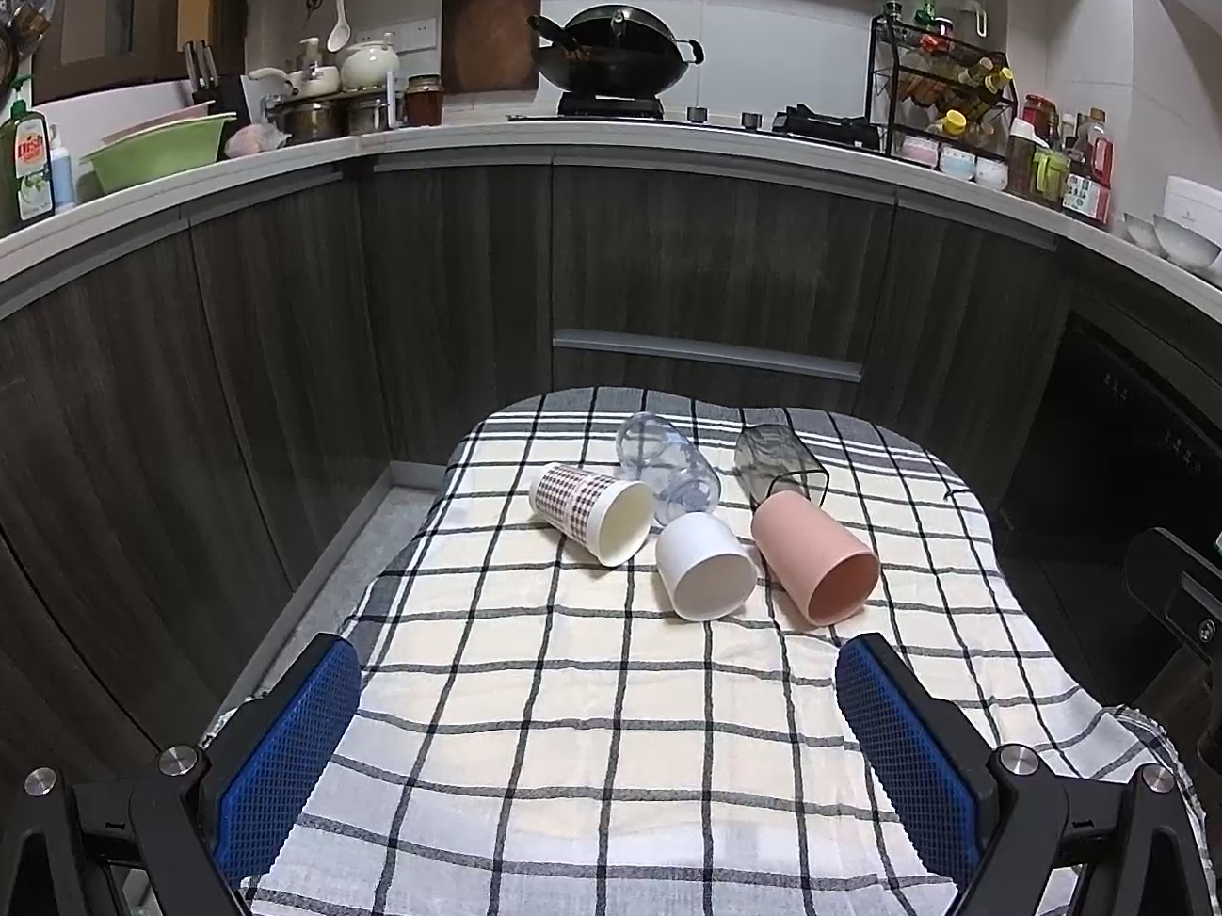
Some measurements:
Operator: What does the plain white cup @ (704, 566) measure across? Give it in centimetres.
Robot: The width across the plain white cup @ (704, 566) works out to 6.6 centimetres.
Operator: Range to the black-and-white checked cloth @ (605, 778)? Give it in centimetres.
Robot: Along the camera's viewing axis, the black-and-white checked cloth @ (605, 778) is 31.7 centimetres out.
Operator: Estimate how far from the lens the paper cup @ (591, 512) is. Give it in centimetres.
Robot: The paper cup @ (591, 512) has a depth from the camera of 45.3 centimetres.
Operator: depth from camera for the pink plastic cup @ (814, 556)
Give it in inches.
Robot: Along the camera's viewing axis, the pink plastic cup @ (814, 556) is 16.1 inches out.
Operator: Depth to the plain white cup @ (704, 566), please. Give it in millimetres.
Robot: Seen from the camera, the plain white cup @ (704, 566) lies at a depth of 402 millimetres.
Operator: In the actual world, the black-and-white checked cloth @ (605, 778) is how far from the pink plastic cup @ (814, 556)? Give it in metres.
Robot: The direct distance between the black-and-white checked cloth @ (605, 778) and the pink plastic cup @ (814, 556) works out to 0.220 metres.
